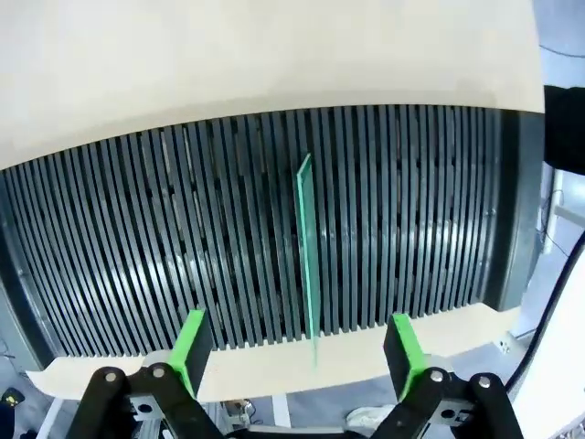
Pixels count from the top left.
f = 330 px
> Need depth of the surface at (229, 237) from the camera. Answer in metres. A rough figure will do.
0.23 m
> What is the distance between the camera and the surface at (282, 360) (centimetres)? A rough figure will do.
29 cm
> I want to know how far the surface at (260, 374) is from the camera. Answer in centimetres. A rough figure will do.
29 cm
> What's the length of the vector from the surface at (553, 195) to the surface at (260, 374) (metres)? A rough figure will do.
1.70 m
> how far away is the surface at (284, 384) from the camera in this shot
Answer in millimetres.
304 mm
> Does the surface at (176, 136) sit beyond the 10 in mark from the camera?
no
